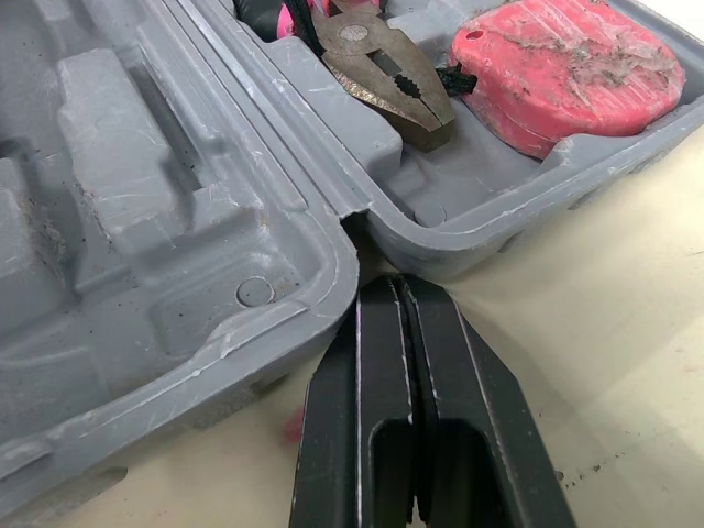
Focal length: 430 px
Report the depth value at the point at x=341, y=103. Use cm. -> ~11.1 cm.
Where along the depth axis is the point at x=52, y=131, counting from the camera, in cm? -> ~10.9 cm.
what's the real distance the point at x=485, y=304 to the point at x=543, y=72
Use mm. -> ~65 mm.
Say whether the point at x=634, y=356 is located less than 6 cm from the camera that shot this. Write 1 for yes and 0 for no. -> 0
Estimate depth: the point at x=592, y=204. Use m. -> ~0.113 m.
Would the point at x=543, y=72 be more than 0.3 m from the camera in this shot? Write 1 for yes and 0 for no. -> 0
